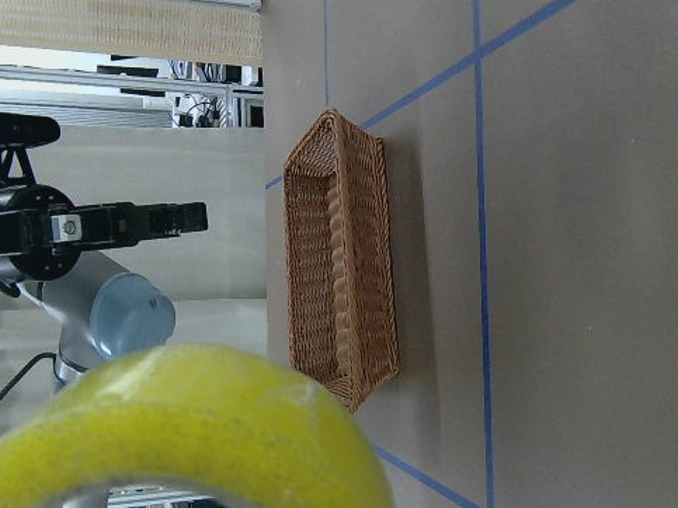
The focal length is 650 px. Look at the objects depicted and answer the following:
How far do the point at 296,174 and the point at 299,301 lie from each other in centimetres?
18.0

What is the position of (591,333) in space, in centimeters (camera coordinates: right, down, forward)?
(16.7, 5.2, 43.4)

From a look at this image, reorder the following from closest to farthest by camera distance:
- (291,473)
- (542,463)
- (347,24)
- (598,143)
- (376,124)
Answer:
(291,473) < (598,143) < (542,463) < (376,124) < (347,24)

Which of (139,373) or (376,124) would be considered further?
(376,124)

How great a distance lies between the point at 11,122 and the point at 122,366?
0.434m

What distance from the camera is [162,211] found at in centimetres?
49.0

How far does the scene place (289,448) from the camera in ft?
0.387

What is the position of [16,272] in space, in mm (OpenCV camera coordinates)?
(-242, 14, 477)

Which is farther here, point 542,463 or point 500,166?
point 500,166

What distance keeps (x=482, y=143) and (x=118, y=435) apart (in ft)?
1.611

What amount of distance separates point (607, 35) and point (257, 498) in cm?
40.3

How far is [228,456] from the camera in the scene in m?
0.114

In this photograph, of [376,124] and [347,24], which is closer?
[376,124]

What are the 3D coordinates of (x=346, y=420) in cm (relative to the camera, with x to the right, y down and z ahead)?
(0.2, 3.9, 15.2)

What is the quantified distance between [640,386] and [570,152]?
16.3 cm

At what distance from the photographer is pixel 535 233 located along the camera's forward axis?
49.0cm

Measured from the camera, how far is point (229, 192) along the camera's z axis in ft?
5.988

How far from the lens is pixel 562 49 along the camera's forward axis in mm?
463

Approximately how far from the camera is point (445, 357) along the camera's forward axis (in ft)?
2.019

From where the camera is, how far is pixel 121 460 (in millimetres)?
112

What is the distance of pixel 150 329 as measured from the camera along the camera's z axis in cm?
59.1

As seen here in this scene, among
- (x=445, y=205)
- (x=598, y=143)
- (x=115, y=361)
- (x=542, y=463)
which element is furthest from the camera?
(x=445, y=205)

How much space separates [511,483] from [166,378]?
1.482 feet
